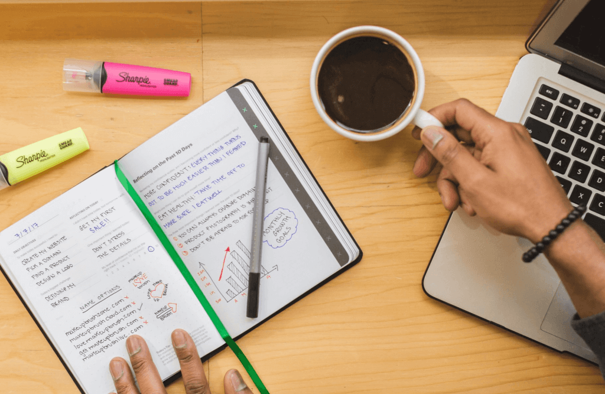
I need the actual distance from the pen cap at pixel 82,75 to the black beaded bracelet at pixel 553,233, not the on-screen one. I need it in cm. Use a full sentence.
The black beaded bracelet at pixel 553,233 lies at a distance from the pen cap at pixel 82,75 of about 42.8 centimetres.
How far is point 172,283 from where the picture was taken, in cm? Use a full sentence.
The z-distance from the camera to point 172,283 is 44.1 centimetres.
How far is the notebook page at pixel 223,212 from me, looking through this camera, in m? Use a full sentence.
From the viewpoint of this photo, the notebook page at pixel 223,212 is 0.445 metres away.
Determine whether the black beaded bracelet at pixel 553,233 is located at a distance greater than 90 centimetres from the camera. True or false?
False.
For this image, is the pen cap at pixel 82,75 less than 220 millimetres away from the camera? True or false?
False.
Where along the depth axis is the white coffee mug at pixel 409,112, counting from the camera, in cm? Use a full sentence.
Looking through the camera, the white coffee mug at pixel 409,112 is about 39.4 centimetres away.
